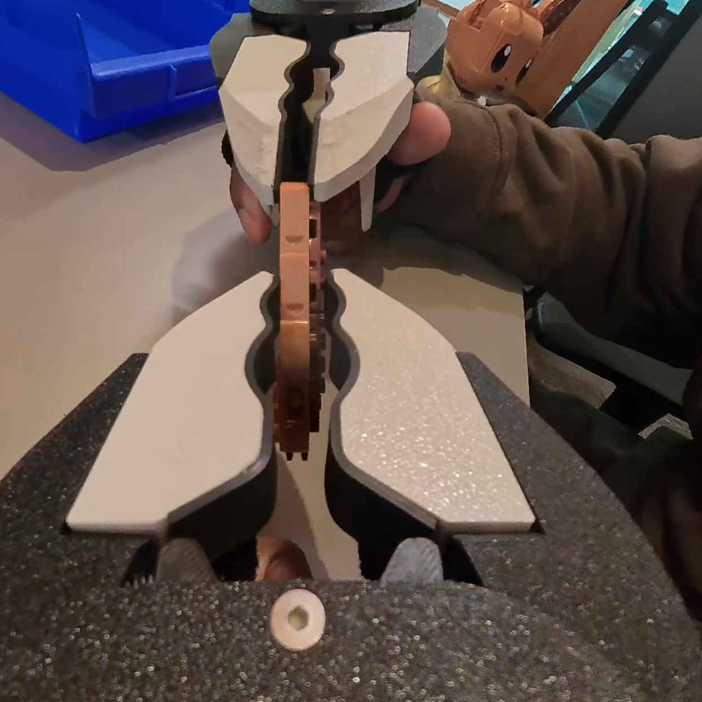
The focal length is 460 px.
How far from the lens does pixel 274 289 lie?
115 millimetres

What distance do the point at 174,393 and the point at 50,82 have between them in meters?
0.261

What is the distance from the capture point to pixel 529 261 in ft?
1.111

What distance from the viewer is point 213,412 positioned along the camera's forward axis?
8.0 cm

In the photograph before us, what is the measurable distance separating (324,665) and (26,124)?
32.7cm

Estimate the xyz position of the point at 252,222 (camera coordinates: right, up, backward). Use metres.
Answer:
(-0.042, 0.055, -0.182)

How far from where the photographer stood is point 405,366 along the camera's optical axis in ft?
0.305

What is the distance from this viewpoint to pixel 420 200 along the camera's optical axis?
0.992 feet

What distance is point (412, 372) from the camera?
92mm

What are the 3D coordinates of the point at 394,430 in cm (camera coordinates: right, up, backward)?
(0.6, -1.3, -8.0)

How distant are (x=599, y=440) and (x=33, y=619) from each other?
494 mm

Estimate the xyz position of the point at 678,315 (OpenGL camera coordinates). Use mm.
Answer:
(235, 31, -362)

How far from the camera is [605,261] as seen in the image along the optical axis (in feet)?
1.145

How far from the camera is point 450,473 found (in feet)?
0.243

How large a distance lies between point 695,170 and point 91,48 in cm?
45.8

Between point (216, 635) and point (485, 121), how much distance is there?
0.310 metres

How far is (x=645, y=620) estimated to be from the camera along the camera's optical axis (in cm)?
6.1

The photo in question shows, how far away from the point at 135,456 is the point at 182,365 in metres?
0.022
